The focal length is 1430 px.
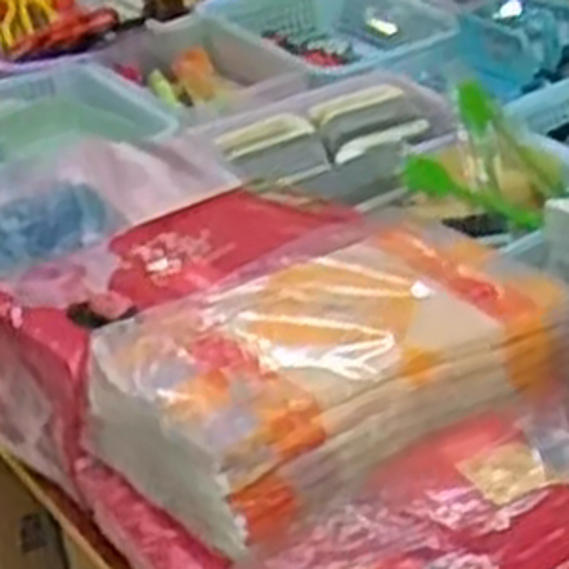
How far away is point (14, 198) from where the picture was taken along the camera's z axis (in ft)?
4.428

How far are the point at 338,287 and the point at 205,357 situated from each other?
0.154m

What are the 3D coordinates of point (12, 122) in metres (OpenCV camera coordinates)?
(-0.327, -0.194, 1.746)

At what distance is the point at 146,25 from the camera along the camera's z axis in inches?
76.98

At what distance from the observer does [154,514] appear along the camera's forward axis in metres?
1.061

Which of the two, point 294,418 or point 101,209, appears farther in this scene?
point 101,209

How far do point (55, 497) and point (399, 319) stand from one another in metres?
0.322

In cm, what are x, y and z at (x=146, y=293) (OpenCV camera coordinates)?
(-11.3, 0.7, 118.6)

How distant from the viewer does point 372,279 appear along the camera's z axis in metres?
1.127

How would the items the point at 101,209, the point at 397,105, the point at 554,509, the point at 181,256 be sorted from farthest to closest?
the point at 397,105 → the point at 101,209 → the point at 181,256 → the point at 554,509

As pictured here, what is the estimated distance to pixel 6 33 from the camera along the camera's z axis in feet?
6.604

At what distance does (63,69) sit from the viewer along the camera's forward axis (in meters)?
1.857

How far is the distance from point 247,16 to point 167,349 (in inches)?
41.27

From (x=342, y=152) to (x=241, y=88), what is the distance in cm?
32.5

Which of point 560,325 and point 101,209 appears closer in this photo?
point 560,325

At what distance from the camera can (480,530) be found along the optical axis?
0.910 m

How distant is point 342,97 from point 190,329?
0.664m

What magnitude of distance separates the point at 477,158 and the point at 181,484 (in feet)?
1.816

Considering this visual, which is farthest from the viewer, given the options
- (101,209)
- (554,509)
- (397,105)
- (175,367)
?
(397,105)

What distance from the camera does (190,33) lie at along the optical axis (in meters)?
1.944

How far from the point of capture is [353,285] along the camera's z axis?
44.60 inches

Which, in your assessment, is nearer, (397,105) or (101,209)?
(101,209)

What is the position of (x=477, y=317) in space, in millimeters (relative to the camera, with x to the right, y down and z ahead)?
(145, 25, 1070)
